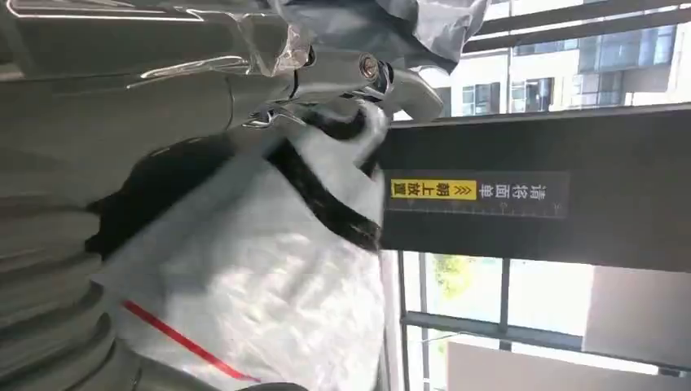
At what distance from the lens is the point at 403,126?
1.209 ft

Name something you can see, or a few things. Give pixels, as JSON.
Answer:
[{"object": "parcel", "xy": [270, 278]}]
